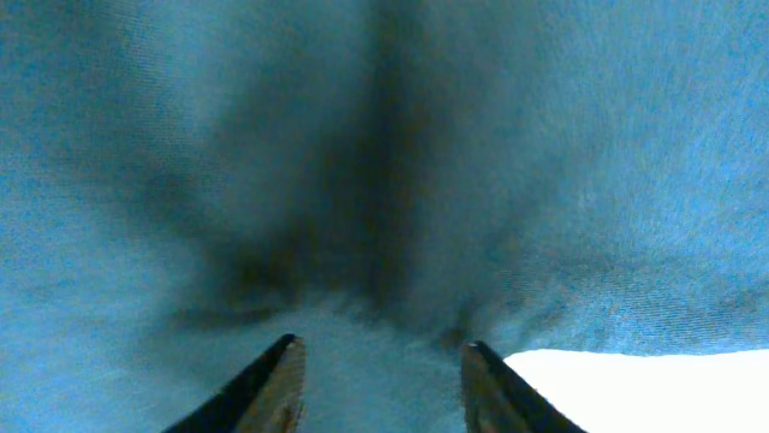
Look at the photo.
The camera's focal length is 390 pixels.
<question>For the next grasp on the bright glare at column 620, row 392, shift left or shift right?
A: left
B: right</question>
<answer>B</answer>
<question>Point the gripper at the bright glare at column 620, row 392: going by the camera picture, up or down?
A: up
B: down</question>
<answer>B</answer>
<question>What's the forward offset of the bright glare at column 620, row 392 from the fingertips along the tool axis? (Unit: inches)</question>
<answer>0.6 inches</answer>
